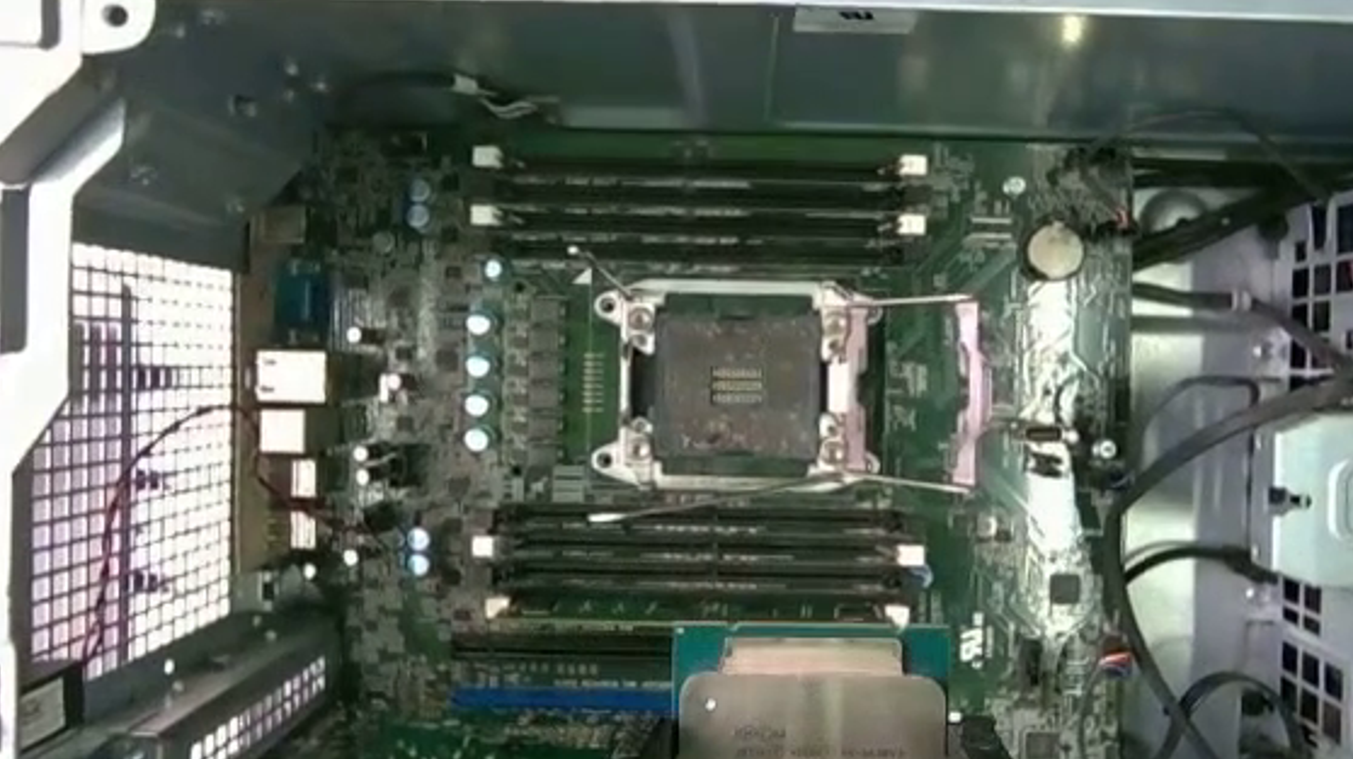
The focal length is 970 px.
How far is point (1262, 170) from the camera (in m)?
0.364
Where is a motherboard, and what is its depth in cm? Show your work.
Pixel: (672, 379)
Edge pixels: (279, 484), (1117, 459)
Size in pixels = sqrt((1117 - 279)^2 + (484 - 459)^2) = 838 px
Physical size ≈ 29.9 cm
Distance = focal length * physical size / size in pixels = 970 * 29.9 / 838 = 34.6 cm
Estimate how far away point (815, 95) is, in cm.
30.6
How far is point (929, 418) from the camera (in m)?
0.351
